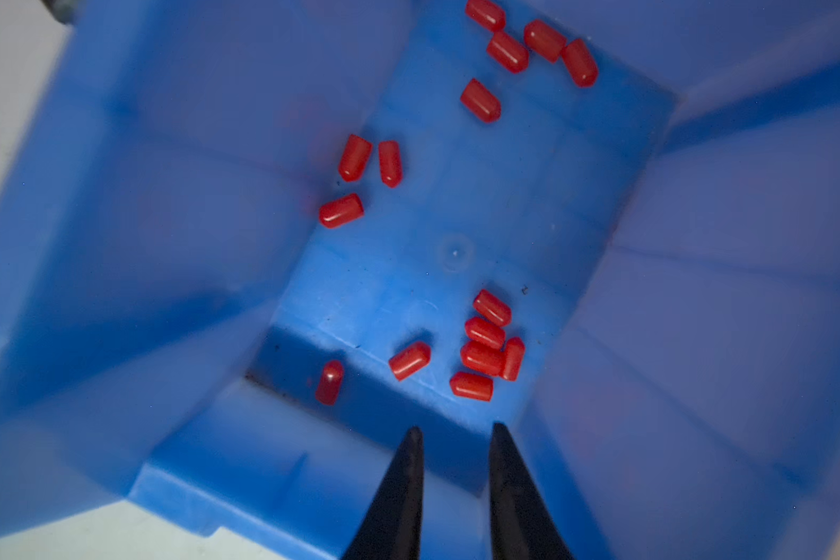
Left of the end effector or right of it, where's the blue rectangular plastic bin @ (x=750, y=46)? Looks like right.
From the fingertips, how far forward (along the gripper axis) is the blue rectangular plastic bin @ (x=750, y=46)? 7.2 cm from the fingertips.
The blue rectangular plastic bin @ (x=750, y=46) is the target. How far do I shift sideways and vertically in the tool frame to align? Go 9.6 cm to the right and 8.9 cm up.
